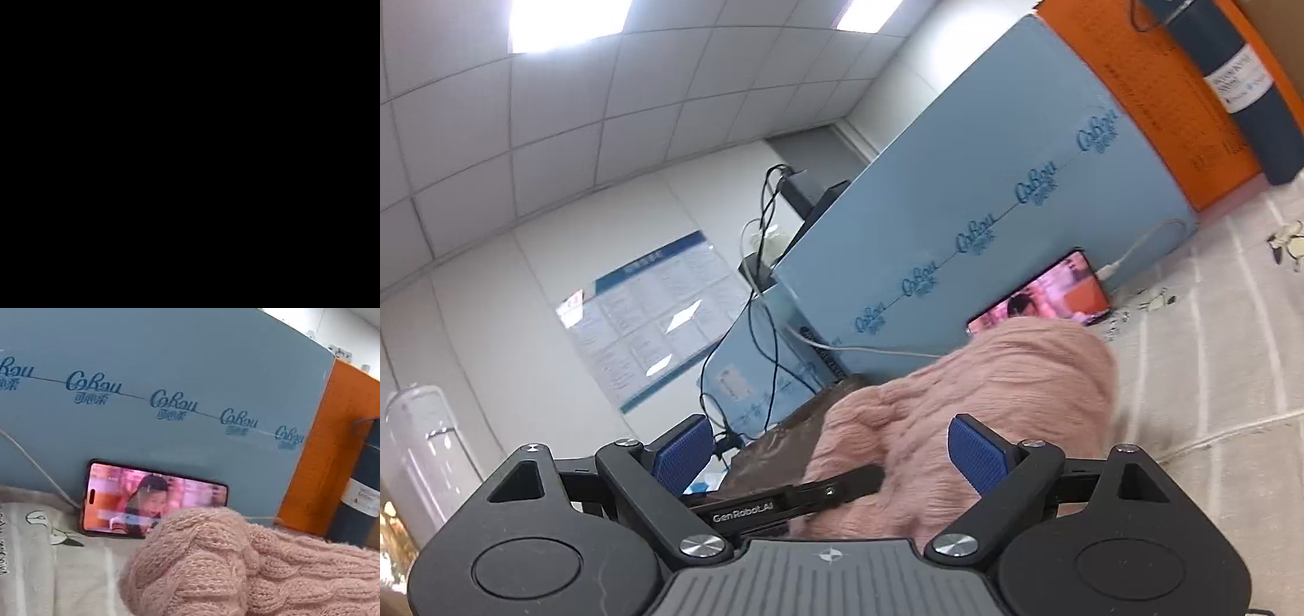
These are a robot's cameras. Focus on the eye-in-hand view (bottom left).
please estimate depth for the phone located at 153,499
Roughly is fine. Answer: 367 mm
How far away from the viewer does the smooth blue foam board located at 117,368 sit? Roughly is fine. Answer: 340 mm
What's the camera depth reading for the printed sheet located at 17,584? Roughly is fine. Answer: 213 mm
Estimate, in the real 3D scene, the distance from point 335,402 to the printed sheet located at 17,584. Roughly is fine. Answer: 490 mm
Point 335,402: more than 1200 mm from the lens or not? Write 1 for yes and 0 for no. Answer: 0
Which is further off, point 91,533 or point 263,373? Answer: Point 263,373
